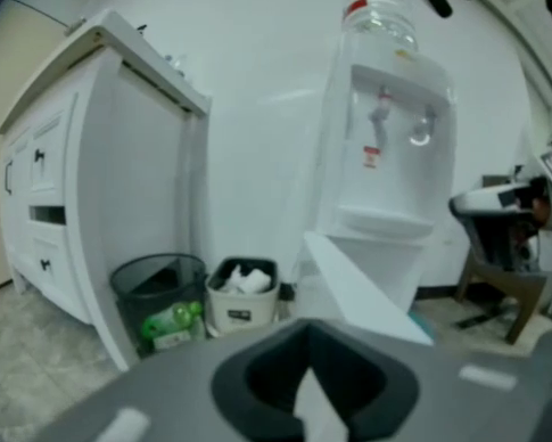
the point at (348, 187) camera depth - 12.4 in
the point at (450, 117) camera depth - 9.4 in
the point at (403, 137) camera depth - 11.4 in
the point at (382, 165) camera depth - 11.9 in
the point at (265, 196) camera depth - 25.9 in
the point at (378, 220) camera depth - 10.5 in
